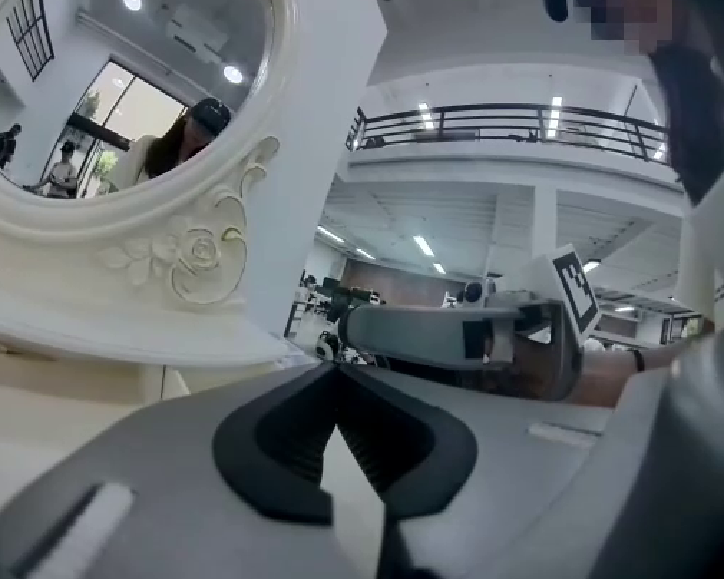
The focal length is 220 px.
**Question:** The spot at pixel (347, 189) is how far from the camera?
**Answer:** 328.8 centimetres

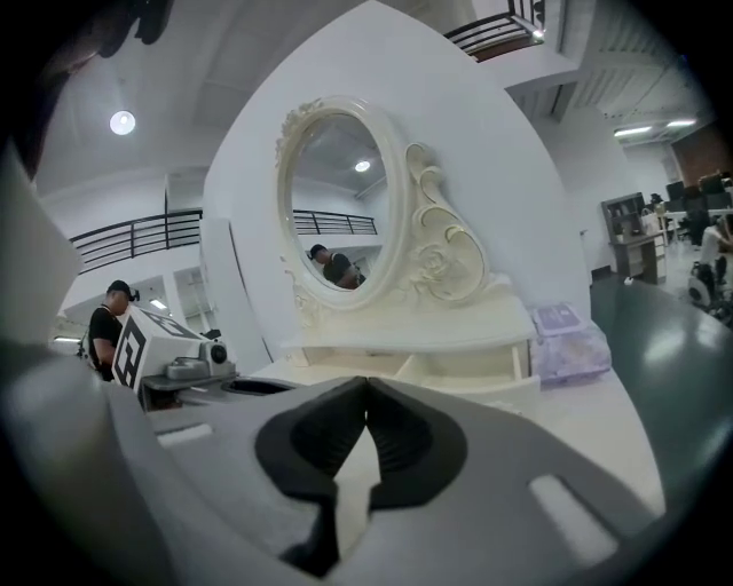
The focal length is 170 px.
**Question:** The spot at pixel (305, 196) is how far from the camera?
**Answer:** 54.8 centimetres

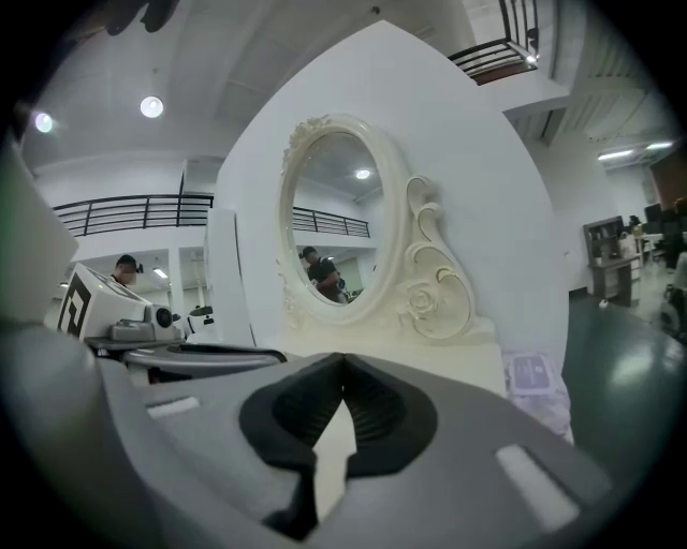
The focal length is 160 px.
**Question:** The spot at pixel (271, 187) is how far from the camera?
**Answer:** 73.9 centimetres

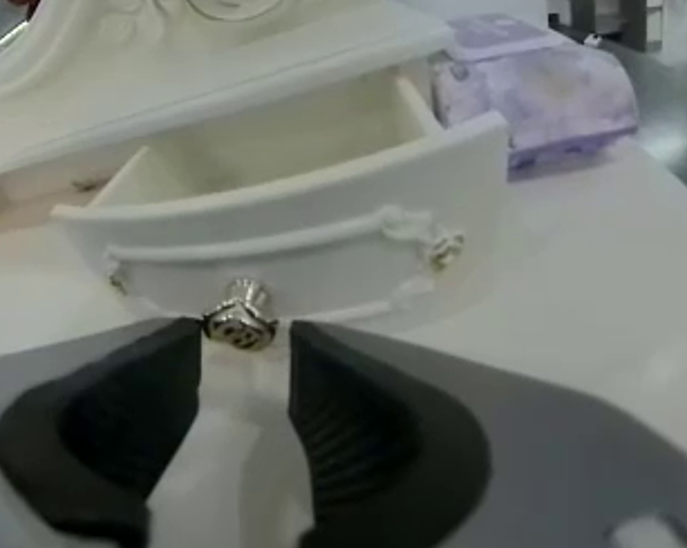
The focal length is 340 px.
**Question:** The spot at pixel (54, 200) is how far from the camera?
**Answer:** 30.2 centimetres

